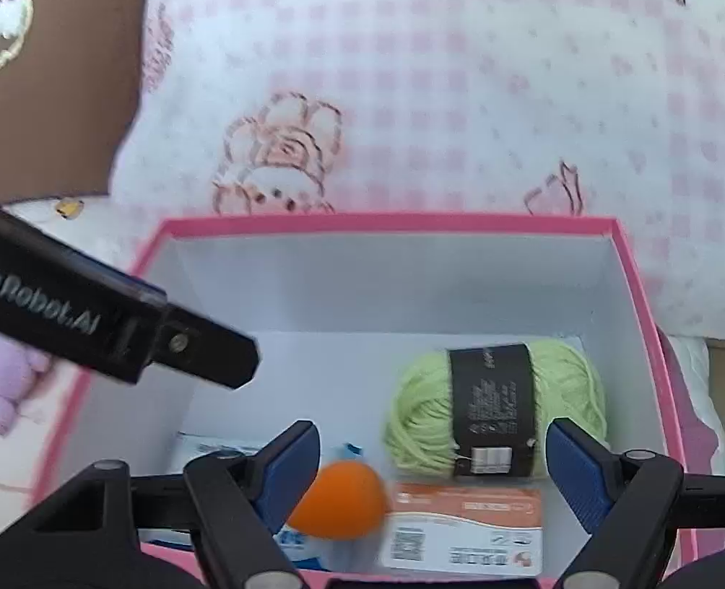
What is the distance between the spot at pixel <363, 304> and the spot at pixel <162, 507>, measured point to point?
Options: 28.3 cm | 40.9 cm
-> 28.3 cm
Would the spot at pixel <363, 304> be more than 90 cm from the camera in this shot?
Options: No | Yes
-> No
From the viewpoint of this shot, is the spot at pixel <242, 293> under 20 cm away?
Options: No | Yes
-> No
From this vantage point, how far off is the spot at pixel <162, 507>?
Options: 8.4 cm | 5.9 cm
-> 8.4 cm
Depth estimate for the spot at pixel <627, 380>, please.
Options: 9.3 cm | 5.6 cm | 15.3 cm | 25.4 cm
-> 25.4 cm
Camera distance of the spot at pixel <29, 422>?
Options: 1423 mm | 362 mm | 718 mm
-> 362 mm
